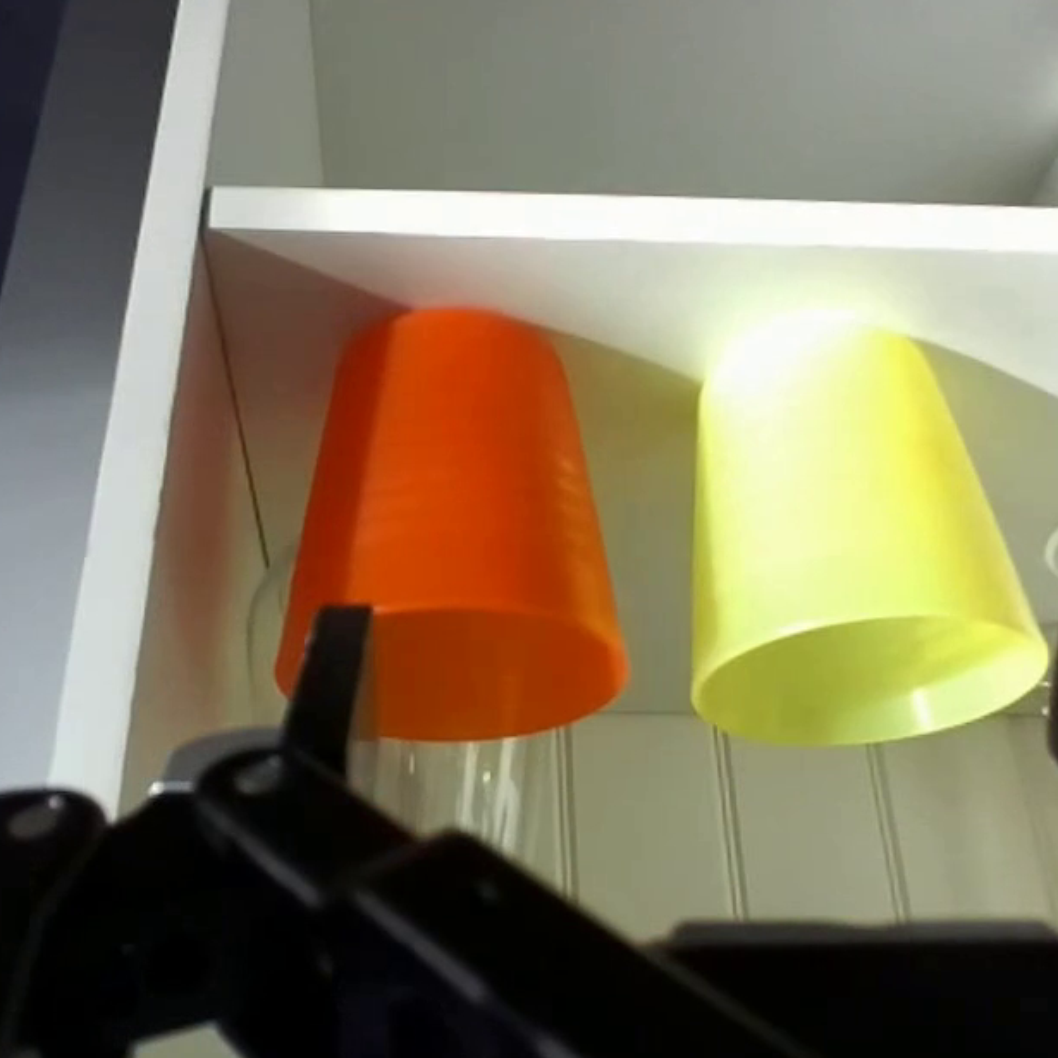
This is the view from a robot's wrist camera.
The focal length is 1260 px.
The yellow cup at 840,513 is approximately 7 centimetres in width.
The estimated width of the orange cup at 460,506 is 6 centimetres.
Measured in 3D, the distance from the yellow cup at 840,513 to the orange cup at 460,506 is 8 centimetres.
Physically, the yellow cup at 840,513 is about 10 centimetres in length.
